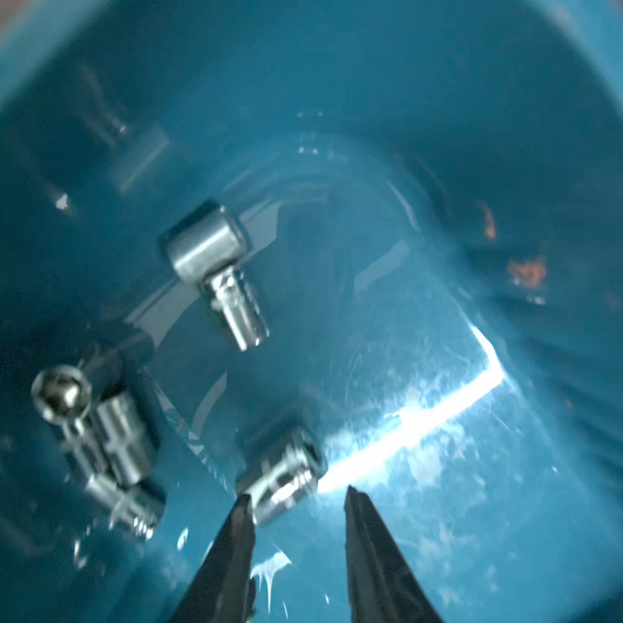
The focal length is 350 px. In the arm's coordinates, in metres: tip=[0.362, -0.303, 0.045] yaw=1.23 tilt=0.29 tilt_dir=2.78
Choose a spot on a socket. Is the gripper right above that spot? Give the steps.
Socket: at (282, 478)
Spot straight below the gripper: (301, 475)
Error right in the image ≈ -0.006 m
Error up in the image ≈ -0.001 m
Image right, in the arm's axes = (cos(yaw), sin(yaw)) = (cos(1.23), sin(1.23)) = (0.334, 0.942)
Image up, in the arm's axes = (-sin(yaw), cos(yaw)) = (-0.942, 0.334)
Move = error right × image right + error up × image up = -0.006 × (0.334, 0.942) + (-0.001) × (-0.942, 0.334) = (-0.001, -0.006) m
New position = tip + move = (0.362, -0.303) + (-0.001, -0.006) = (0.361, -0.309) m
Length of the move = √((-0.001)² + (-0.006)²) = 0.006 m
Lined up (within 0.02 m)? 0.006 < 0.02, so yes
